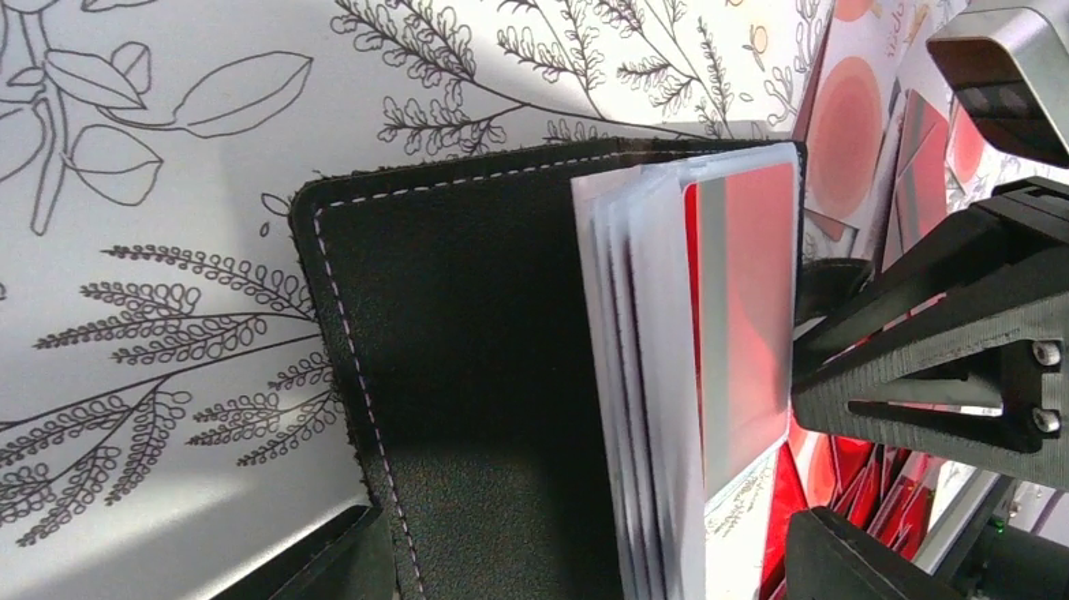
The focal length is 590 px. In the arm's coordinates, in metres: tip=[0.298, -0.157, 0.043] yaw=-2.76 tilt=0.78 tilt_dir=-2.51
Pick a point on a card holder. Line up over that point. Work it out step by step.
Card holder: at (440, 248)
Spot straight below the gripper: (516, 491)
Error right in the image ≈ -0.009 m
Error up in the image ≈ 0.046 m
Image right, in the arm's axes = (cos(yaw), sin(yaw)) = (cos(-2.76), sin(-2.76)) = (-0.928, -0.372)
Image up, in the arm's axes = (-sin(yaw), cos(yaw)) = (0.372, -0.928)
Move = error right × image right + error up × image up = -0.009 × (-0.928, -0.372) + 0.046 × (0.372, -0.928) = (0.025, -0.039) m
New position = tip + move = (0.298, -0.157) + (0.025, -0.039) = (0.323, -0.196) m
Distance to move = √(0.025² + (-0.039)²) = 0.046 m
Already lined up (within 0.02 m)? 0.046 ≥ 0.02, so no
